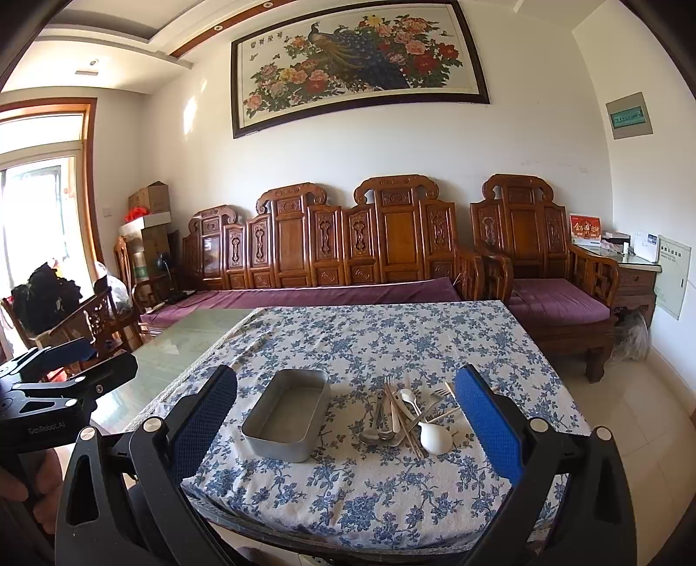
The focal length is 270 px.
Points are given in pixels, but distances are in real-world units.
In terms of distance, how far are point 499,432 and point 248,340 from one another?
34.29 inches

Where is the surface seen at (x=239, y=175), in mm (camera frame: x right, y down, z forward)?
(-799, -890, 1763)

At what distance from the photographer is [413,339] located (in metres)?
0.738

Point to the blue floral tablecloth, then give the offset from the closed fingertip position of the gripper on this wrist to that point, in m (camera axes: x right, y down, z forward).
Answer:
(374, 340), offset (0.081, 0.097, 0.633)

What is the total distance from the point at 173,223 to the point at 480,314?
8.107ft

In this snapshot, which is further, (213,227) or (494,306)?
(213,227)

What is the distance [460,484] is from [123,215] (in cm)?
289.7

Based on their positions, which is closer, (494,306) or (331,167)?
(494,306)

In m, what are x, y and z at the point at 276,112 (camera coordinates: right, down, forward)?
(-0.497, -1.278, 1.537)

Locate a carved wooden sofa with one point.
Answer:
(348, 244)

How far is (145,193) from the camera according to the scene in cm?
173.3

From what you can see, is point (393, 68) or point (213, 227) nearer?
point (393, 68)

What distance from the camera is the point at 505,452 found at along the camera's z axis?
0.201ft

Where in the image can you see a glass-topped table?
(174, 344)

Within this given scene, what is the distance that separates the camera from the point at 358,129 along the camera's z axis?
149.6 centimetres

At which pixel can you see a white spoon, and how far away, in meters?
(435, 438), 0.381 meters

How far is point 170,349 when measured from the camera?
0.811 meters

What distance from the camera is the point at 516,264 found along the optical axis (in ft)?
4.610

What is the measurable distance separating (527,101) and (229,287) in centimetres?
256.9

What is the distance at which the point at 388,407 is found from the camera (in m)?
0.500

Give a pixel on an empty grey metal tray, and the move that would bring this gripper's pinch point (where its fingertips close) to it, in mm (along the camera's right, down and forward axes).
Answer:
(285,414), offset (-126, 211, 375)

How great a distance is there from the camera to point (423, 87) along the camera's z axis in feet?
4.211
